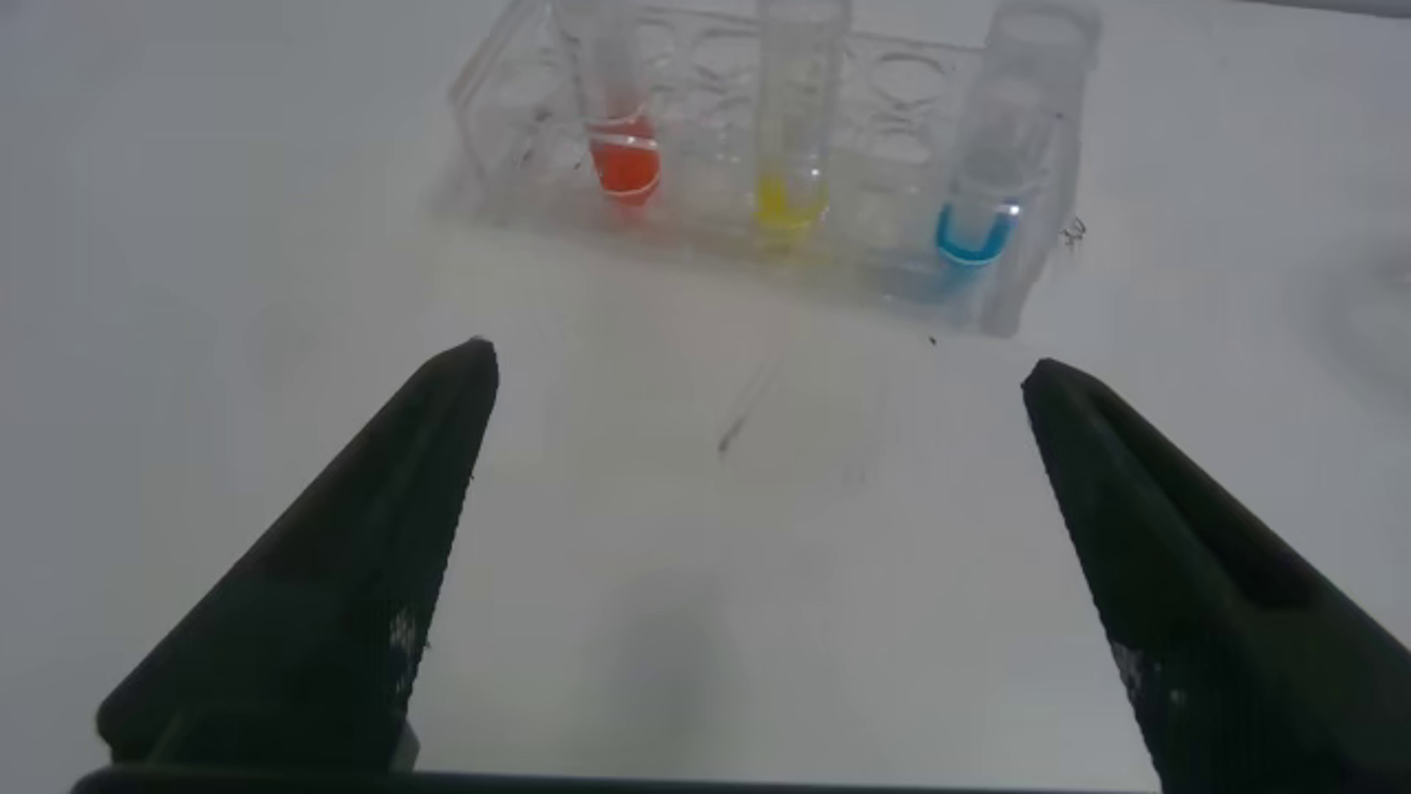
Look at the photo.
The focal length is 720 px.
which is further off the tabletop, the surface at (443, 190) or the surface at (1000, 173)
surface at (1000, 173)
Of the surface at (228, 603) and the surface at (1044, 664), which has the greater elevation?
surface at (228, 603)
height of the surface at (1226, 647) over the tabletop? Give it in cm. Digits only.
17.7
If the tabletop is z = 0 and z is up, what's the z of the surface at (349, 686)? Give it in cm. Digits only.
18.1
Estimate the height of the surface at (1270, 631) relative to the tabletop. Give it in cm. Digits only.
18.0
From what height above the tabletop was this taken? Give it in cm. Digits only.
25.8
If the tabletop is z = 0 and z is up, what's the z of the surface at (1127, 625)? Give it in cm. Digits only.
16.0
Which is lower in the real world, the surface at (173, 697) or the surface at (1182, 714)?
surface at (1182, 714)
